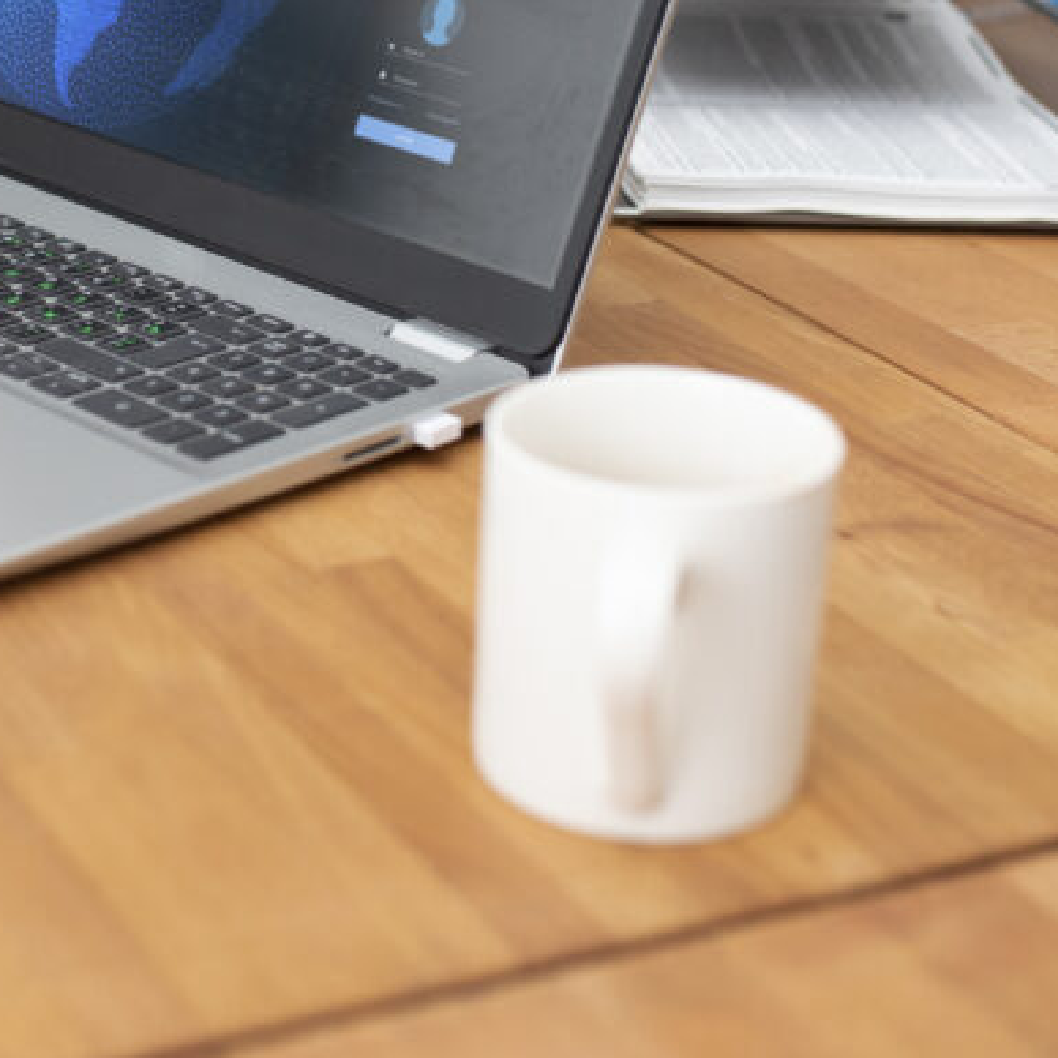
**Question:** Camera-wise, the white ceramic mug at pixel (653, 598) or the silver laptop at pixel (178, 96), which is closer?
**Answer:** The white ceramic mug

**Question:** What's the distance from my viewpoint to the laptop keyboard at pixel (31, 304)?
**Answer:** 97.0cm

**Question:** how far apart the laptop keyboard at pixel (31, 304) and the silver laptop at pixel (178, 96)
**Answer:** 9.9cm

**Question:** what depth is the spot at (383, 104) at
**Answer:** 97.8cm

